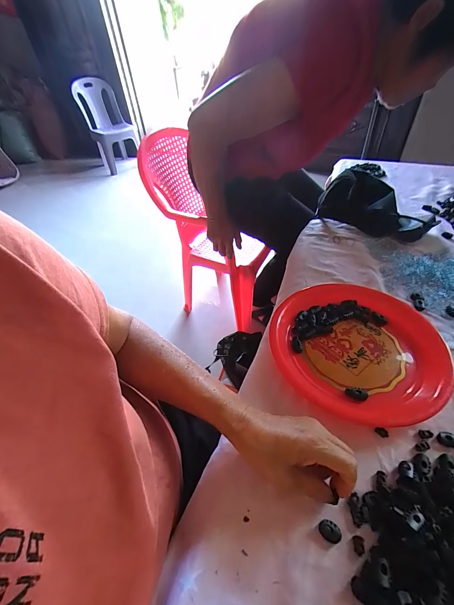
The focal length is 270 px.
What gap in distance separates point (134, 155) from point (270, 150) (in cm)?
208.1

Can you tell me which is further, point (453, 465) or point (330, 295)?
point (330, 295)

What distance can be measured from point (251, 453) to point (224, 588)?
12.2cm

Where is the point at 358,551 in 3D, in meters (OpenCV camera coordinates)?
(0.133, 0.253, 0.280)

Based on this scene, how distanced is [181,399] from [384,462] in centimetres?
26.0

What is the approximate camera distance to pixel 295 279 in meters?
0.577

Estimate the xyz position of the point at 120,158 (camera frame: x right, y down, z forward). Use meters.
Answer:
(-0.917, -1.244, 2.373)

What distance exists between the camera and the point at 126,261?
1.703 m

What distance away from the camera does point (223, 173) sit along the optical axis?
745 mm

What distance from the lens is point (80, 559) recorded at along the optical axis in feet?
0.645

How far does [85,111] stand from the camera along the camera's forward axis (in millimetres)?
2186

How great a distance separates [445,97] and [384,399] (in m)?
1.728

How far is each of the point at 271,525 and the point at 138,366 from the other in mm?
237

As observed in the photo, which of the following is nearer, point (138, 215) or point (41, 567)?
point (41, 567)

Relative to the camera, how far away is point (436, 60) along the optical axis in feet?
1.738

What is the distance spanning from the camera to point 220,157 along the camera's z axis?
68.7 centimetres

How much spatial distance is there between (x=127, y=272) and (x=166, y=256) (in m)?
0.275

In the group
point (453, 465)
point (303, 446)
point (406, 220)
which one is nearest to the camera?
point (303, 446)

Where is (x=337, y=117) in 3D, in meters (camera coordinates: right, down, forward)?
(0.247, -0.411, 0.612)

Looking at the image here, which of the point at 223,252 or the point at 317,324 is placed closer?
the point at 317,324

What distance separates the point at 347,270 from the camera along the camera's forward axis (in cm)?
57.8

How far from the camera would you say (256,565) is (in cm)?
27.9

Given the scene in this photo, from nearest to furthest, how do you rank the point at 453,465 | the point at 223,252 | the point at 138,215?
the point at 453,465 → the point at 223,252 → the point at 138,215
